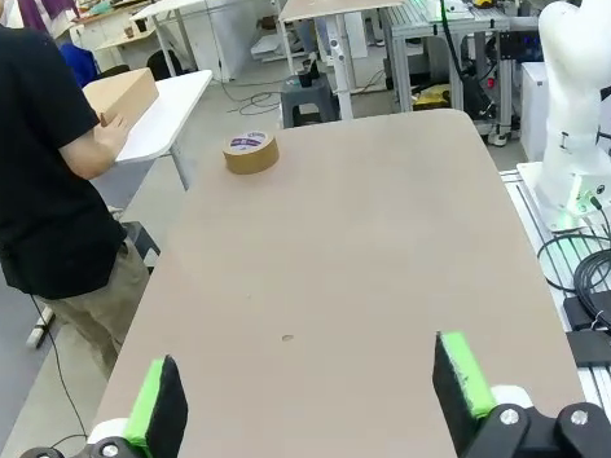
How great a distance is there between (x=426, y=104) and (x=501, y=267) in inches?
80.41

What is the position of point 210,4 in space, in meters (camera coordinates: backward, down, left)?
(-3.057, -1.616, 0.659)

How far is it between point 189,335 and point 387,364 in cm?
27.2

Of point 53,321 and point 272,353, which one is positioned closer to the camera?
point 272,353

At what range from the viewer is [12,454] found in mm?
1398

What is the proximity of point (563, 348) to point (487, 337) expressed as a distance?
10.0 centimetres

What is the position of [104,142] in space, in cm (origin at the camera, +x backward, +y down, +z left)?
(-79.6, -15.8, 36.7)

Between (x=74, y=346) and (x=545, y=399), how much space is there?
1.89m

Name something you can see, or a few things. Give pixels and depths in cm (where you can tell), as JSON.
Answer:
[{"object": "black shirt", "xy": [18, 133], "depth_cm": 69.6}, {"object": "cardboard box", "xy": [122, 95]}]

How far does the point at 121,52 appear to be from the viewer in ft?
12.03

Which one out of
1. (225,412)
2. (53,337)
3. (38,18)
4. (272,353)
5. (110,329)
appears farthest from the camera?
(38,18)

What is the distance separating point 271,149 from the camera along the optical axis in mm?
917

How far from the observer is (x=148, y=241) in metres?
1.77

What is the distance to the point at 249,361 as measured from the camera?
22.69 inches

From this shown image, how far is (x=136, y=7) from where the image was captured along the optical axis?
3500 millimetres

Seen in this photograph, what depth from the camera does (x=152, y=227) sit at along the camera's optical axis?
2385mm

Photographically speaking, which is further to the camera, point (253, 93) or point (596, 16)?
point (253, 93)

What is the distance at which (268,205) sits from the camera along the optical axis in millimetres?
830
